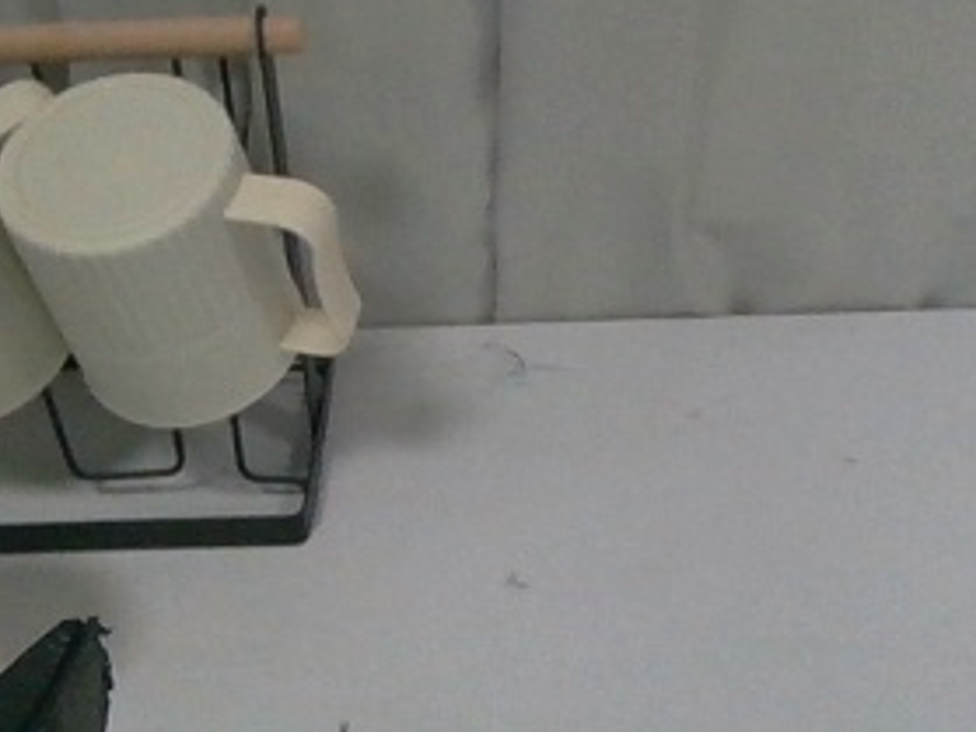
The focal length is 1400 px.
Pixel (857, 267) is 0.028 meters above the table.
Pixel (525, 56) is 0.139 meters above the table.
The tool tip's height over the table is 0.261 meters.
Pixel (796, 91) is 0.119 meters above the table.
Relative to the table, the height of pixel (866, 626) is 0.000 meters.
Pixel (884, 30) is 0.145 meters above the table.
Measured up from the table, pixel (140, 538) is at 0.000 meters.
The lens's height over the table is 0.332 meters.
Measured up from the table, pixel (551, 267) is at 0.033 meters.
